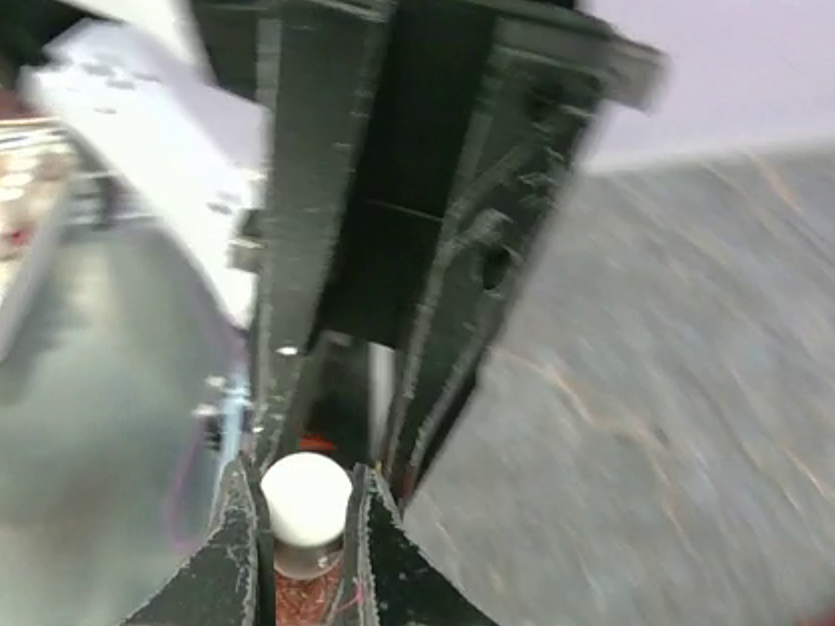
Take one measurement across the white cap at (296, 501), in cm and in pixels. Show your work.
Real size ≈ 1.3 cm
Edges: (266, 501), (348, 501)
Size in the image = 348 − 266 = 82 px
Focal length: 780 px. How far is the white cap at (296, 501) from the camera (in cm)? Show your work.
Distance = focal length × real size ÷ size in the image = 780 × 1.3 ÷ 82 = 12.4 cm
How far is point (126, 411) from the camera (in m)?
0.655
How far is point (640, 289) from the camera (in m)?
0.624
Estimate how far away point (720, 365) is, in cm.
56.9
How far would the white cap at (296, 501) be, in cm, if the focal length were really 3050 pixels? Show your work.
Distance = focal length × real size ÷ size in the image = 3050 × 1.3 ÷ 82 = 48.4 cm
